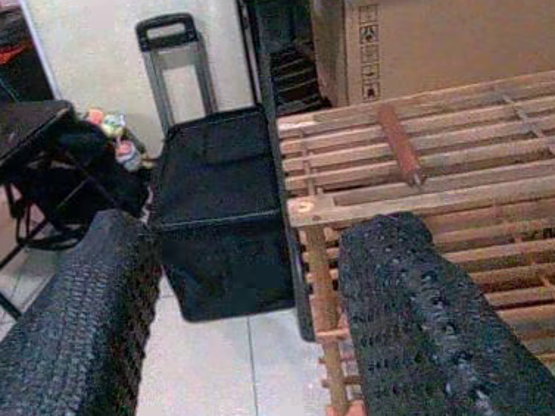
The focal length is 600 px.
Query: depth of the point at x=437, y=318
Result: 7.3 cm
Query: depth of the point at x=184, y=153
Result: 128.0 cm
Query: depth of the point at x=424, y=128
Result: 75.3 cm
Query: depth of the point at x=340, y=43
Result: 82.6 cm
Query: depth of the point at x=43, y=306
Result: 6.9 cm
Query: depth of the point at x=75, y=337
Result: 6.5 cm
